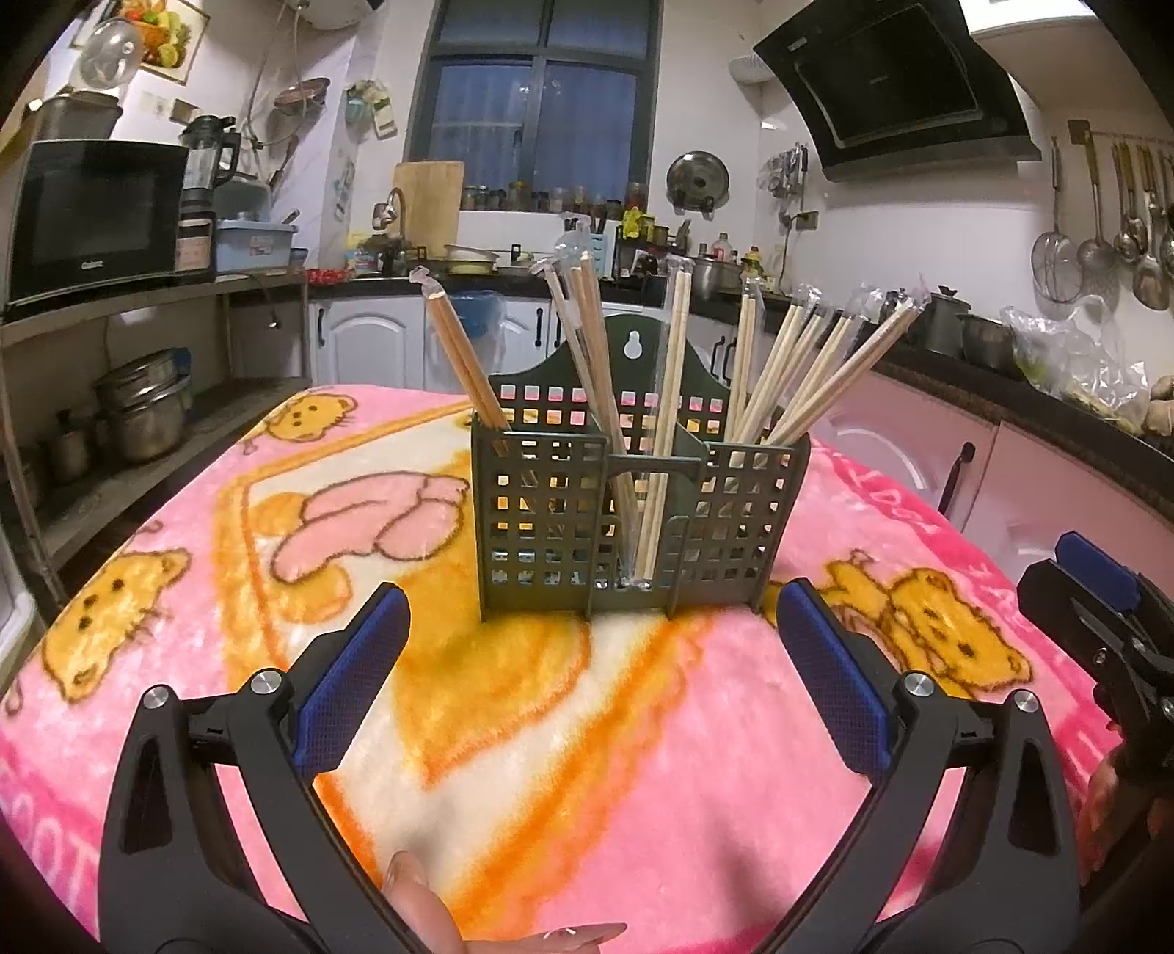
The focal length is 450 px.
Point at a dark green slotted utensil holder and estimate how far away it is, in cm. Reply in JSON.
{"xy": [548, 525], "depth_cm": 22.6}
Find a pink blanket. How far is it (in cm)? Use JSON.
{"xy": [650, 773], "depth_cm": 15.7}
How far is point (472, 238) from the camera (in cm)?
173.2
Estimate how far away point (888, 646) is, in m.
0.23
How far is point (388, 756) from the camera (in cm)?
14.8
